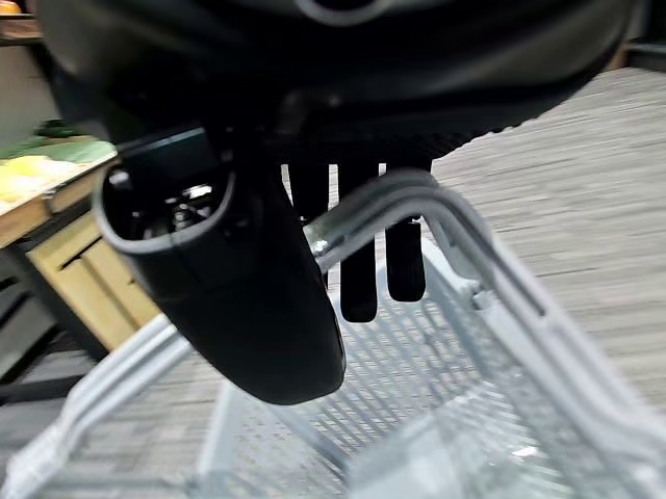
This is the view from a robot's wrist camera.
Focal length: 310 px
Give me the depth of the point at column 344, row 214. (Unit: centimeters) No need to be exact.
It's roughly 9 cm from the lens.
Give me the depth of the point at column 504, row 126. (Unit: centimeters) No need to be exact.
It's roughly 7 cm from the lens.
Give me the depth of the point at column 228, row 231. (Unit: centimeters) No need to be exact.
It's roughly 5 cm from the lens.
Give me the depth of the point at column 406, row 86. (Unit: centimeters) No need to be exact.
It's roughly 6 cm from the lens.
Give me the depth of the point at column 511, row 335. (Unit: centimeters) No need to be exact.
It's roughly 15 cm from the lens.
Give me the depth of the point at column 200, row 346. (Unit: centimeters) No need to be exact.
It's roughly 7 cm from the lens.
